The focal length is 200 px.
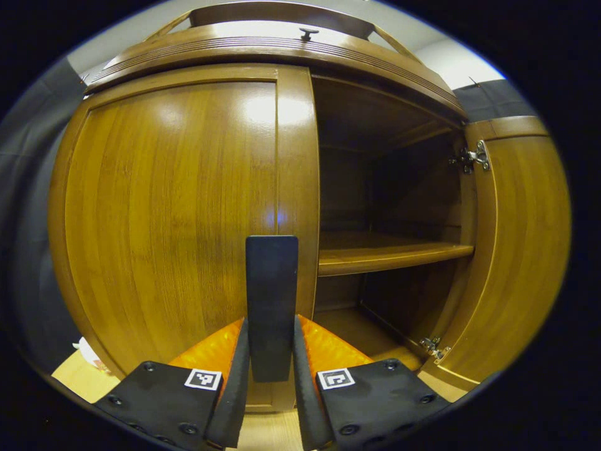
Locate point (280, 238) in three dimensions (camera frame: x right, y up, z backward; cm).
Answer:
(-1.1, -0.9, -11.4)

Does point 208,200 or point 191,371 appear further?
point 208,200

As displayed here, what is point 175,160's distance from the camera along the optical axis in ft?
0.38

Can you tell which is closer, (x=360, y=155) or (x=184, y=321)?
(x=184, y=321)

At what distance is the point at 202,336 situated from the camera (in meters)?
0.13

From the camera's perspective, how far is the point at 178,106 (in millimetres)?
111

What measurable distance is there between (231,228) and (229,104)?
0.365ft

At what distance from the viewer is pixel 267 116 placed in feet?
0.43

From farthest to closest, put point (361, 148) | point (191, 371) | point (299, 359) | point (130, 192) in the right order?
point (361, 148) → point (130, 192) → point (299, 359) → point (191, 371)

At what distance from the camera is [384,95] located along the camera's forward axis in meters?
0.17

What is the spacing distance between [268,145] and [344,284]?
510 mm

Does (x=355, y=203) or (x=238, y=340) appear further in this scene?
(x=355, y=203)

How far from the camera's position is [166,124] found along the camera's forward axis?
0.362ft

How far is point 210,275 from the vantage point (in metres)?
0.13

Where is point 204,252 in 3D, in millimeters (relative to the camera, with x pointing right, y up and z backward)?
(-68, -22, -129)

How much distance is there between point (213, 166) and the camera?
0.407 ft

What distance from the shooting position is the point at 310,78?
137mm

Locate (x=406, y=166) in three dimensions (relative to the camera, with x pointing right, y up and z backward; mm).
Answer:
(231, 138, -368)

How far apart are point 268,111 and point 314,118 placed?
3.7cm

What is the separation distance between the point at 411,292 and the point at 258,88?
0.44 m

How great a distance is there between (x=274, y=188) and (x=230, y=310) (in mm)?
112

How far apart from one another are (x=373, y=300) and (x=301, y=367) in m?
0.49

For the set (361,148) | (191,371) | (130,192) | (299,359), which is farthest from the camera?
(361,148)
